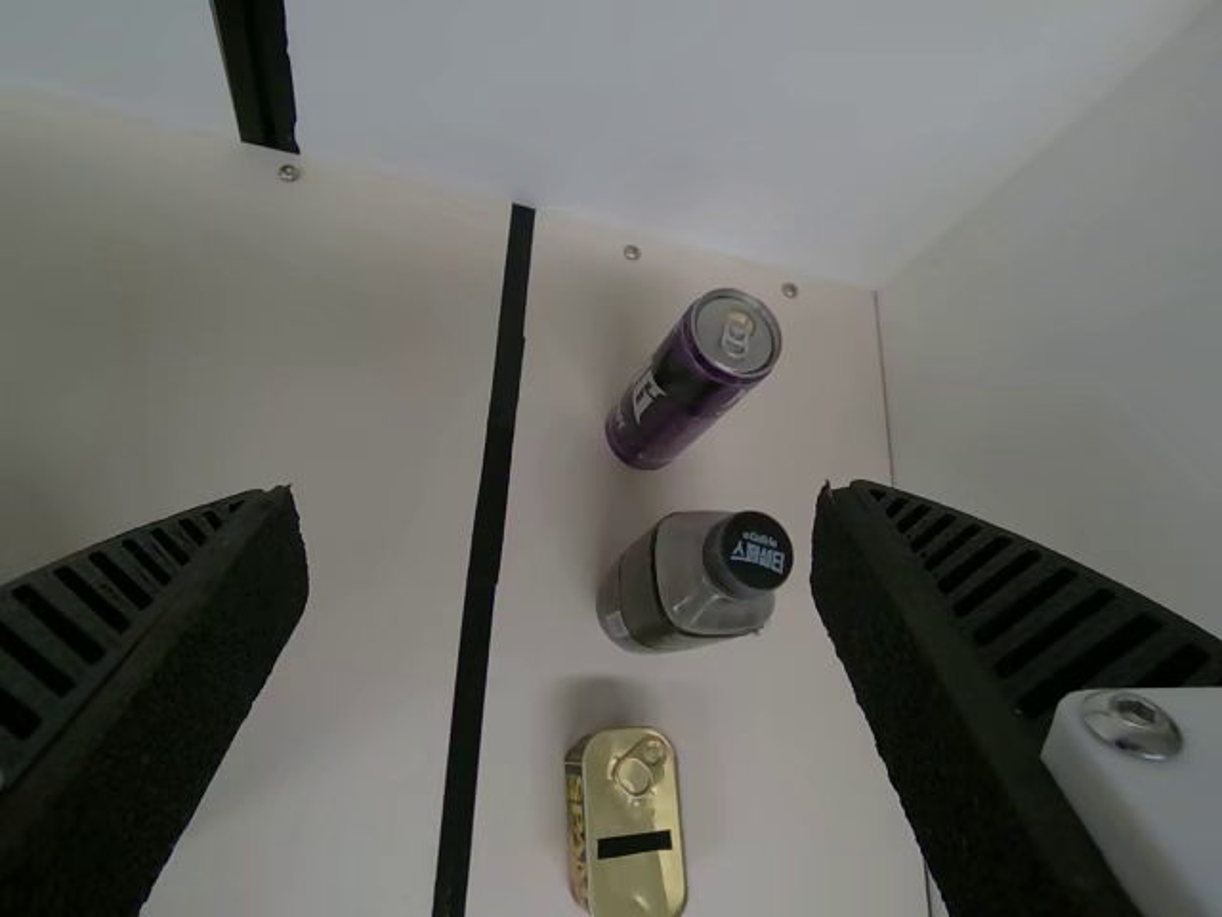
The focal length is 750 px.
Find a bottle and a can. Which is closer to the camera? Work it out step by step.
Bottle: pixel (694, 583), depth: about 36.5 cm
Can: pixel (722, 348), depth: about 40.2 cm
Comparison: 36.5 < 40.2
Answer: bottle
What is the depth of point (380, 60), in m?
0.460
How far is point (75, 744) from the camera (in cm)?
6.0
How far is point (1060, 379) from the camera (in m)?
0.458
